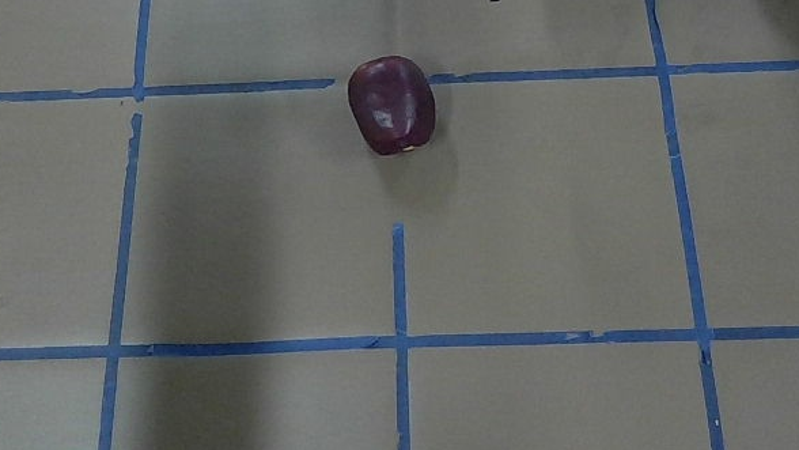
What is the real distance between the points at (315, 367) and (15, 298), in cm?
27.0
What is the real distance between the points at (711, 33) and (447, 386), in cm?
40.7
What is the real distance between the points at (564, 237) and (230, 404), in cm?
31.2
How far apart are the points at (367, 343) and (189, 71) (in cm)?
30.6
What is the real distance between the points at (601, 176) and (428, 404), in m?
0.246
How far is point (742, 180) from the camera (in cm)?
83.0
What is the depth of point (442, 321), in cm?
79.2
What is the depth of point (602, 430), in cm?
74.8
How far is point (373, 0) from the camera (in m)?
0.918
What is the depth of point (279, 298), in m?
0.804
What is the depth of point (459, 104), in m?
0.869
